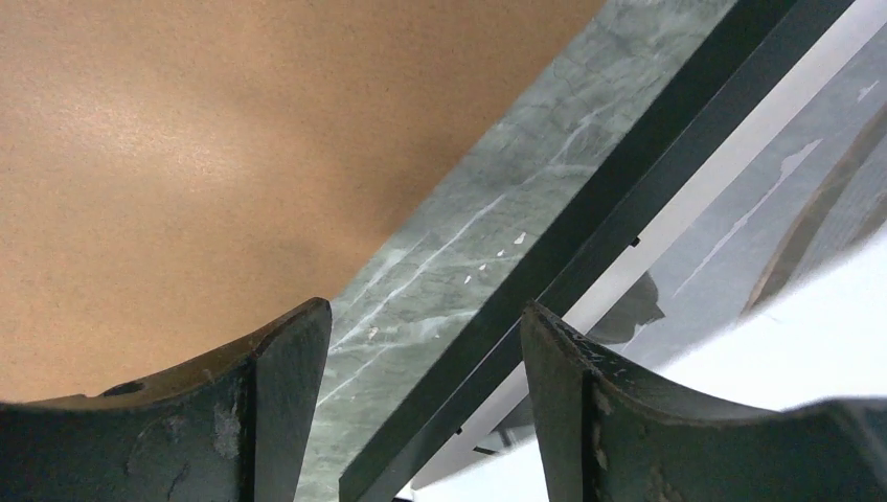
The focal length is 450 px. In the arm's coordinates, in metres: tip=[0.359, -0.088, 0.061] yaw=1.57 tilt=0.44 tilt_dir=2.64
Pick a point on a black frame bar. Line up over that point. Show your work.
Black frame bar: pixel (768, 30)
Spot straight below the gripper: (402, 238)
Gap right in the picture ≈ 0.125 m
Gap up in the picture ≈ 0.081 m
Picture right, in the arm's axes = (cos(yaw), sin(yaw)) = (cos(1.57), sin(1.57)) = (0.001, 1.000)
Picture up, in the arm's axes = (-sin(yaw), cos(yaw)) = (-1.000, 0.001)
Move = gap right · picture right + gap up · picture up = 0.125 · (0.001, 1.000) + 0.081 · (-1.000, 0.001) = (-0.081, 0.125) m
Target = tip + move = (0.359, -0.088) + (-0.081, 0.125) = (0.278, 0.037) m
Distance to move = √((-0.081)² + 0.125²) = 0.149 m
Lined up to begin with (within 0.02 m)? 0.149 ≥ 0.02, so no
